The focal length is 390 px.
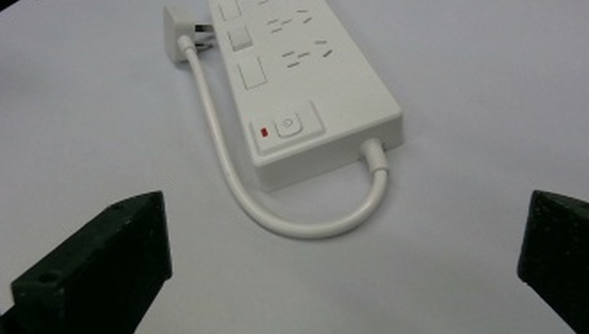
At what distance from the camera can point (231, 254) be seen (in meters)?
0.201

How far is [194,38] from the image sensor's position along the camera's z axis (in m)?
0.304

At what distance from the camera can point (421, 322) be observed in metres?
0.161

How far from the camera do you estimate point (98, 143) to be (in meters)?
0.280

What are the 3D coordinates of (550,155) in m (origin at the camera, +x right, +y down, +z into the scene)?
(0.135, -0.006, 0.198)

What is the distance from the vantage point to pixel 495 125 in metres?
0.217

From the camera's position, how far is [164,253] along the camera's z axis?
9.0 cm

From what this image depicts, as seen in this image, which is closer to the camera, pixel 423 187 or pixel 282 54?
pixel 423 187

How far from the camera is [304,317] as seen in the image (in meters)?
0.173

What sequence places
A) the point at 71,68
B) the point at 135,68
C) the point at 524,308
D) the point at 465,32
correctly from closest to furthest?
the point at 524,308, the point at 465,32, the point at 135,68, the point at 71,68

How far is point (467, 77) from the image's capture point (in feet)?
0.806

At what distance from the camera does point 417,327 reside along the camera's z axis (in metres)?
0.160

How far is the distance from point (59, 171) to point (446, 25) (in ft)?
0.964

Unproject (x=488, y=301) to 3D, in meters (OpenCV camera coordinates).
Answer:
(0.084, 0.058, 0.161)

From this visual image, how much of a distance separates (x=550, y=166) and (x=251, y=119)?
6.41 inches

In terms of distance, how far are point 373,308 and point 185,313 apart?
0.296ft

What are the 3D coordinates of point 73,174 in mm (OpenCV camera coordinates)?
(-149, 6, 265)

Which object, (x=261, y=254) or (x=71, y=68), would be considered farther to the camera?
(x=71, y=68)

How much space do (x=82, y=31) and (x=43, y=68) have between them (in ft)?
0.190

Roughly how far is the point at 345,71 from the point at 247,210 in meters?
0.101

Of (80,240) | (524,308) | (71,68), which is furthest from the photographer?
(71,68)

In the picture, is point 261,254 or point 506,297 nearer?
point 506,297

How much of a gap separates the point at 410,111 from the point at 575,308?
0.174 m
